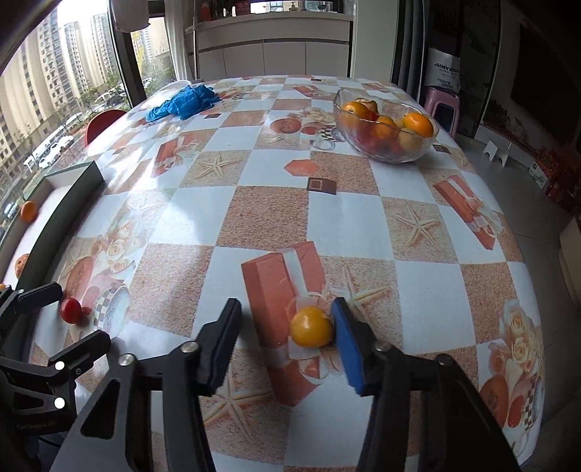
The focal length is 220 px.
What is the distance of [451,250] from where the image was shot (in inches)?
5.75

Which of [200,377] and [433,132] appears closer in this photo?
[200,377]

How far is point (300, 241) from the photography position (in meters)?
0.16

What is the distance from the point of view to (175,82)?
3.138 feet

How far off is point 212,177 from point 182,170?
0.05 meters

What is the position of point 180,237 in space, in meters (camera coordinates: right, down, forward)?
(-0.082, -0.008, 0.162)

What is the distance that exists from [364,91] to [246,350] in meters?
0.53

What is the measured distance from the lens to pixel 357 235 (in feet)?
0.52

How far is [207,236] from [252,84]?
1.532 ft

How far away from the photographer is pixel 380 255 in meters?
0.15

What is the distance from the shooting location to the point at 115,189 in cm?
21.1

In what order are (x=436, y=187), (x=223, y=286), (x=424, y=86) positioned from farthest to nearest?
(x=424, y=86) > (x=436, y=187) > (x=223, y=286)

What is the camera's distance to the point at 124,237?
0.17 m

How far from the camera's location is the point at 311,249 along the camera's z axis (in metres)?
0.15

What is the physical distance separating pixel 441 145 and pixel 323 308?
29.3cm

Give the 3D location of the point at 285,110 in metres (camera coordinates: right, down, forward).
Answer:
(0.001, -0.213, 0.300)

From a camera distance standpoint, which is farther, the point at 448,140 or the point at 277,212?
the point at 448,140
